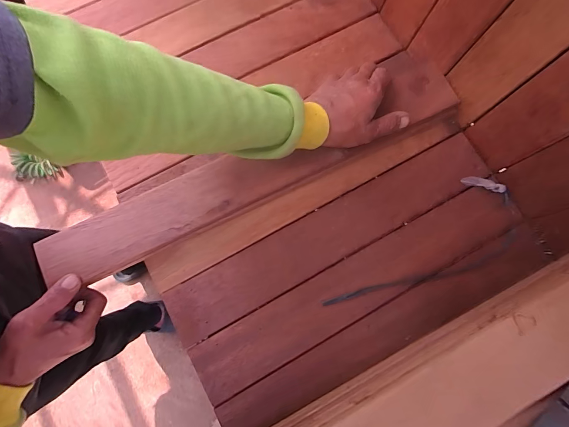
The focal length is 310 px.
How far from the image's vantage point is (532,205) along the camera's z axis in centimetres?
36.2

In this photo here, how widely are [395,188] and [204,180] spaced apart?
0.23 metres

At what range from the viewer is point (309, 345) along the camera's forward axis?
347 mm

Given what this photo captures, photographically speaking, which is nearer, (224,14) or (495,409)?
(495,409)

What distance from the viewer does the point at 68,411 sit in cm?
107.4

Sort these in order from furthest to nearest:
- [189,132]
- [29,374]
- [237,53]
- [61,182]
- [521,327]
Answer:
[61,182] > [237,53] > [29,374] > [521,327] > [189,132]

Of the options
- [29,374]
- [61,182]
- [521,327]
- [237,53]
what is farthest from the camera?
[61,182]

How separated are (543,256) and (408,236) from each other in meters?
0.16

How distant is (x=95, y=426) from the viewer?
1058 millimetres

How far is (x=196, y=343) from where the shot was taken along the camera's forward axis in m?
0.34

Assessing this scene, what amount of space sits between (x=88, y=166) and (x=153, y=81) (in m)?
1.28

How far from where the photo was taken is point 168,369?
44.02 inches

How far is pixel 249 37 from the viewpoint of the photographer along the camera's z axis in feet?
1.39

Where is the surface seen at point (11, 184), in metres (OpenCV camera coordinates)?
(-1.097, -0.114, 1.254)

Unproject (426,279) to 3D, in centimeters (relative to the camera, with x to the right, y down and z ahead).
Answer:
(16.4, 7.7, 36.1)

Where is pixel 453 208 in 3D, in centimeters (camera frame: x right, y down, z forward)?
(20.5, -0.7, 37.8)

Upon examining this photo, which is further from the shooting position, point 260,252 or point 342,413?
point 260,252

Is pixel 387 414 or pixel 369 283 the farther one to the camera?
pixel 369 283

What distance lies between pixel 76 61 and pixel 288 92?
0.580 feet

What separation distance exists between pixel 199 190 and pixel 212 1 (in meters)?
0.28

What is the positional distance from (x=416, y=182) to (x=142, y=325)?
3.408ft

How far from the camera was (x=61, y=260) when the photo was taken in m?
0.34

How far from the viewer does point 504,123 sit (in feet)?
1.14
